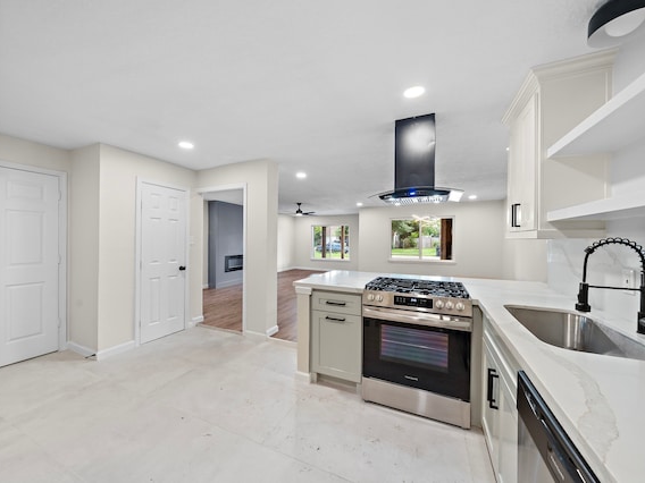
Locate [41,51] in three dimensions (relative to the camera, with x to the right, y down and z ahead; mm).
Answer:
(-1653, -1118, 1592)

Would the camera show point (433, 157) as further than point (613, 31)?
Yes

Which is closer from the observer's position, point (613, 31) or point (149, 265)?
point (613, 31)

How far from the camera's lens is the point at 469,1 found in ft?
4.21

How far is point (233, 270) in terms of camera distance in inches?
307

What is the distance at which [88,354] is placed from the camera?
10.2ft

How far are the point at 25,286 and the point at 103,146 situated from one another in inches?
69.5

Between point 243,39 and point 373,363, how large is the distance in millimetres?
2415

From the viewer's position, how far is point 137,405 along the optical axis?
2242 mm

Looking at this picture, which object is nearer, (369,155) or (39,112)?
(39,112)

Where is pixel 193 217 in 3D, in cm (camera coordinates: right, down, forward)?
(-198, -38, 419)

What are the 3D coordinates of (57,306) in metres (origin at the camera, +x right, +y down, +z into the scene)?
(-3.17, 0.78, 3.24)

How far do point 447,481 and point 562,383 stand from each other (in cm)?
115

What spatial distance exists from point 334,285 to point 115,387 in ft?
7.31

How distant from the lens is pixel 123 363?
2959 mm

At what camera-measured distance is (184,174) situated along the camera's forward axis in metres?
4.04

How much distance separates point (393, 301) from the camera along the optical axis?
2.16 meters

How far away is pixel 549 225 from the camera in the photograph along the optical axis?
1.67m

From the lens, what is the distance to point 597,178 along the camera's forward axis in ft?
5.29

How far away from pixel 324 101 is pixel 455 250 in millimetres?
6894

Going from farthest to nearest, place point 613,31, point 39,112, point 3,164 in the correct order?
point 3,164 > point 39,112 > point 613,31

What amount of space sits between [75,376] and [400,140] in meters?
3.88

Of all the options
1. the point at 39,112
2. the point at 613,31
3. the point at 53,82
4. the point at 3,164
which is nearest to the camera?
the point at 613,31
